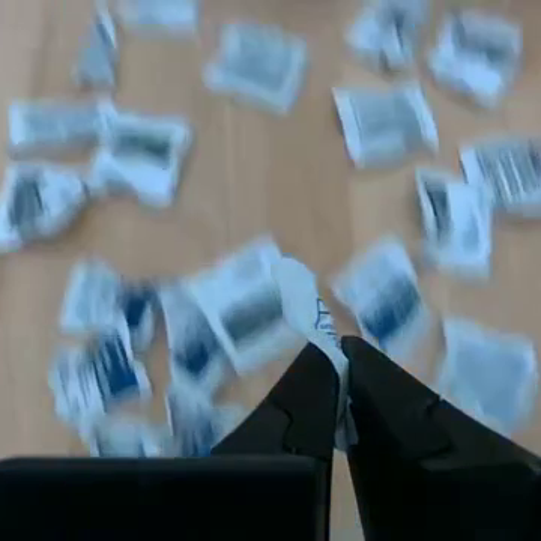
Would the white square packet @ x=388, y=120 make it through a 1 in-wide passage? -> Nope
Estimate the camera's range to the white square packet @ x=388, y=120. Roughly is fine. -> 28 cm
